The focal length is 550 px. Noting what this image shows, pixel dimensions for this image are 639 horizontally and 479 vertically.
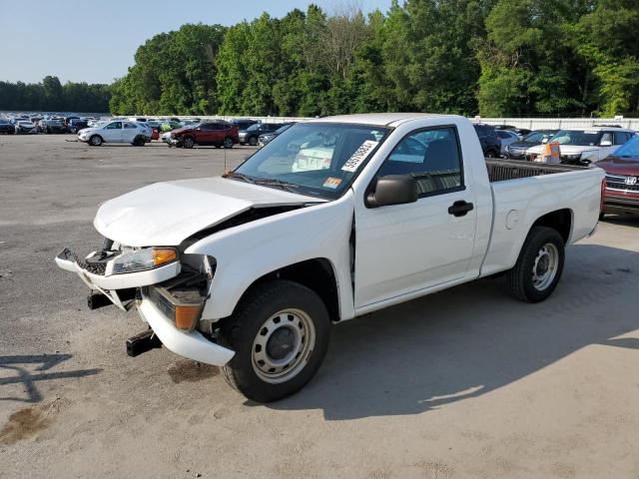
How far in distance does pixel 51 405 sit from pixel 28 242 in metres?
5.02

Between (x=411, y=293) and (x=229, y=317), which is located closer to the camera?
(x=229, y=317)

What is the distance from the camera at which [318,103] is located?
7156cm

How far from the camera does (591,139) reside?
51.1 ft

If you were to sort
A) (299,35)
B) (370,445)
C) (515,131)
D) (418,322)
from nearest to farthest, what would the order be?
(370,445) → (418,322) → (515,131) → (299,35)

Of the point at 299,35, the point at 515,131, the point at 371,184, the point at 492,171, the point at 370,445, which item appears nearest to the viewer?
the point at 370,445

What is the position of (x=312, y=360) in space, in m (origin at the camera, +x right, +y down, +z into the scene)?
(-0.05, 0.84, 3.78)

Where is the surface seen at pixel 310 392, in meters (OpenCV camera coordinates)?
(-0.07, 1.07, 3.81)

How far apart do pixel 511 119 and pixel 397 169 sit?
4686 centimetres

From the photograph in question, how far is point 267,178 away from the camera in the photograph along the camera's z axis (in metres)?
4.48

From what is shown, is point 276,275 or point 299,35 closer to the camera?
point 276,275

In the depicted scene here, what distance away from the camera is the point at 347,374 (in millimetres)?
4062

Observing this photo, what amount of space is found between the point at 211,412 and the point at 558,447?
215cm

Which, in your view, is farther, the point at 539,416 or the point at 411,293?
the point at 411,293

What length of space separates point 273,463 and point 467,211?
8.41 feet

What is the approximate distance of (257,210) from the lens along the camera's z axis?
3680 millimetres

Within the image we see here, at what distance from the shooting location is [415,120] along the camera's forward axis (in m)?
4.36

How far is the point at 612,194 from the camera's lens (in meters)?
9.55

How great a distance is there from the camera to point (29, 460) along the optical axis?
3061 mm

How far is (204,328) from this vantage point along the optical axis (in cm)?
333

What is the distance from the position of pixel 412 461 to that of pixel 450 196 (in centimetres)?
217

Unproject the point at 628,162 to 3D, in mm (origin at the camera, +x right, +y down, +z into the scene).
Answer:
(5650, -1415, 9969)

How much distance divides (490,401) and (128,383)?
8.34 feet
